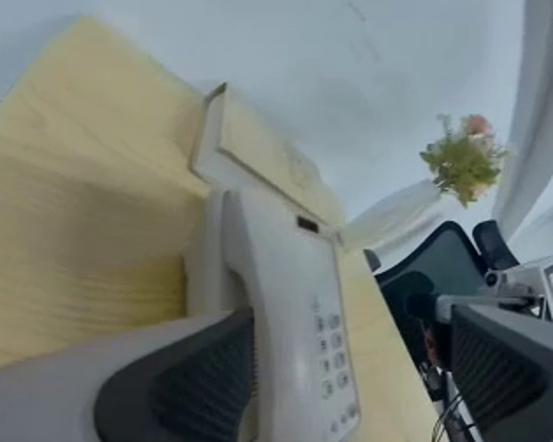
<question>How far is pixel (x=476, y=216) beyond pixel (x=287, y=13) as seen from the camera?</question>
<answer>Estimated 1.036 metres.</answer>
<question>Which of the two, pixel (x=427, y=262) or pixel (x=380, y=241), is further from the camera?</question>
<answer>Pixel (x=427, y=262) is further.</answer>
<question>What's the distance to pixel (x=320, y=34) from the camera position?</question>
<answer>0.319 metres from the camera.</answer>
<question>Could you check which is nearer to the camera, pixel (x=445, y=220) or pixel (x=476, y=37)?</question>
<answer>Pixel (x=476, y=37).</answer>
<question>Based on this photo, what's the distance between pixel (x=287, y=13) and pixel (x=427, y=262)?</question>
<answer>Best guess: 1.109 metres.</answer>
